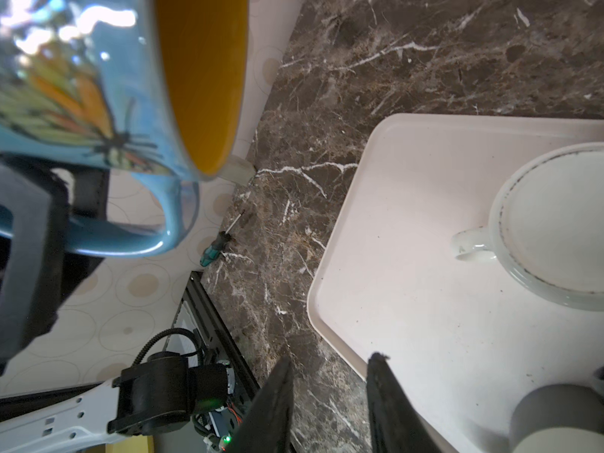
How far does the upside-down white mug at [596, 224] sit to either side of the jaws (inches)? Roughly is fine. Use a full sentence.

The off-center distance of the upside-down white mug at [596, 224] from the gripper centerline is 5 in to the right.

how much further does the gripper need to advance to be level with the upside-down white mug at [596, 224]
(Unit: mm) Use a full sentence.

Looking down the gripper's axis, the fingertips are behind the upside-down white mug at [596, 224] by 48 mm.

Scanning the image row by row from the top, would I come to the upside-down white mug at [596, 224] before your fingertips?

Yes.

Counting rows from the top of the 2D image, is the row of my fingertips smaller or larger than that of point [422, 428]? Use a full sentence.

The row number is smaller for the fingertips.

